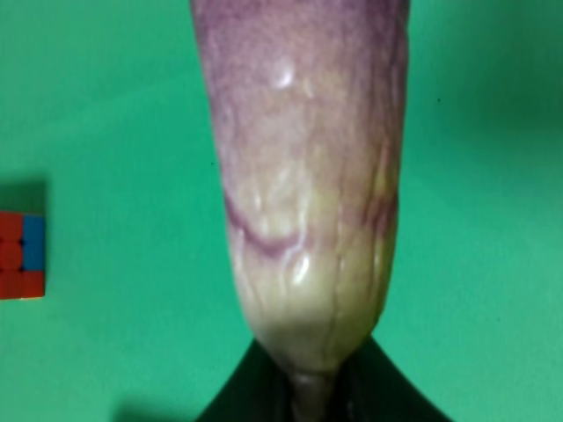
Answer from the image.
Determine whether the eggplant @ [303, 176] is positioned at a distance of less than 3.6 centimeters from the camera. no
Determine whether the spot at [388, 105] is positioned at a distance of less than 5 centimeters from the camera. no
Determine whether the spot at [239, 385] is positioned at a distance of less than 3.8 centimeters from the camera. no
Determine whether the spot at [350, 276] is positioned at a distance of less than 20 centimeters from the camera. yes
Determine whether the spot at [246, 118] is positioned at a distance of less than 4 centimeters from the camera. no
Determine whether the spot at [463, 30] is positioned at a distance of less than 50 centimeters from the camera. yes
